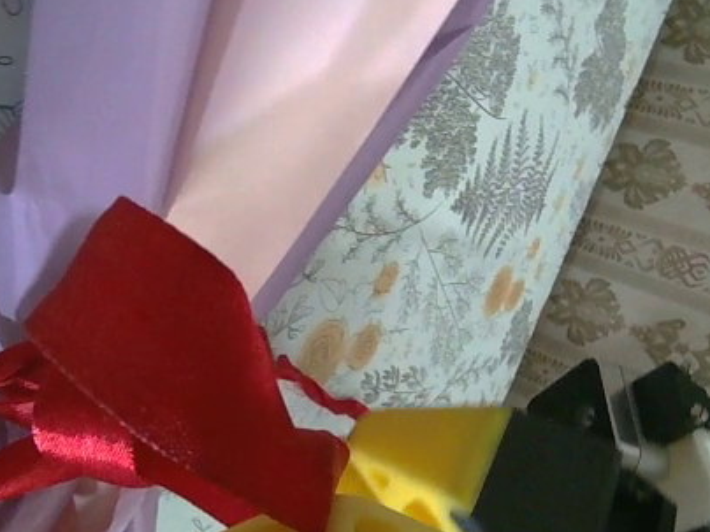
(1) For this image, determine the depth of the paper at (144,18).
[A] 1.4 inches
[B] 4.7 inches
[C] 0.7 inches
[D] 2.6 inches
Solution: B
(2) For this photo, is point (605,376) or point (183,2) closer to the camera?
[A] point (183,2)
[B] point (605,376)
Solution: A
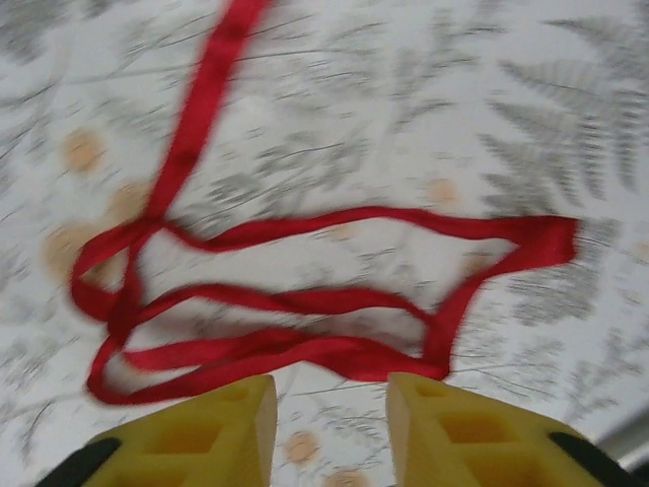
(3) For this image, determine the depth of point (62,98).
[A] 3.9 inches
[B] 5.5 inches
[C] 7.7 inches
[D] 10.9 inches
Solution: C
